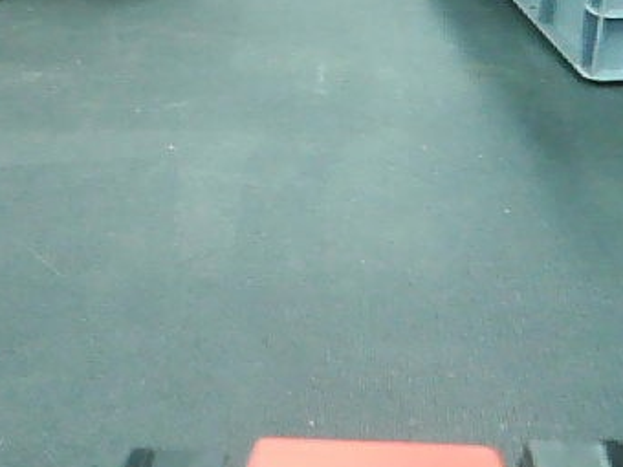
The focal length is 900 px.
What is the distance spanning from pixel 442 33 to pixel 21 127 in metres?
0.471

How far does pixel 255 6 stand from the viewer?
111.5 centimetres

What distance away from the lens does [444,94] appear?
0.877 m

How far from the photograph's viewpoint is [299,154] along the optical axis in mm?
764

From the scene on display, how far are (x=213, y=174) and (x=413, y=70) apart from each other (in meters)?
0.292

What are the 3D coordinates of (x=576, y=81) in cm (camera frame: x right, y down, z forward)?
(26.3, -15.2, 89.6)

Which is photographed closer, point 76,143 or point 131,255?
point 131,255

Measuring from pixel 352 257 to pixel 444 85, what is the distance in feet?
1.096

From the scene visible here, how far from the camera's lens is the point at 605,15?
84.5cm

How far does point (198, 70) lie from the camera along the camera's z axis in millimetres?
935

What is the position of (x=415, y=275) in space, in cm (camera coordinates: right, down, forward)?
(6.9, 2.8, 60.0)

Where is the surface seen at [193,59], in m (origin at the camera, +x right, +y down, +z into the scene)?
(-0.122, -0.181, 0.960)

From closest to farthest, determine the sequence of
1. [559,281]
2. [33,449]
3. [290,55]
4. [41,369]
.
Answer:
[33,449] < [41,369] < [559,281] < [290,55]

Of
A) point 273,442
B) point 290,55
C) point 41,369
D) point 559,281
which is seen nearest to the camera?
point 273,442

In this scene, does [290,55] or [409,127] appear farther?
[290,55]

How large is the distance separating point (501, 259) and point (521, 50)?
1.408 feet

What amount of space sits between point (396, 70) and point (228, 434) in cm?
54.9

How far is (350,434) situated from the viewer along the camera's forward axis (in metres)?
0.469

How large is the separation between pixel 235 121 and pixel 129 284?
26.8 cm

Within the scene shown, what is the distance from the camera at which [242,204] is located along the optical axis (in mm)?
693

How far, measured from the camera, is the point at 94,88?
89.5cm

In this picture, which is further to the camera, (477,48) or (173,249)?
(477,48)

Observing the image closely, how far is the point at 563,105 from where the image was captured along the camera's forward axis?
845mm
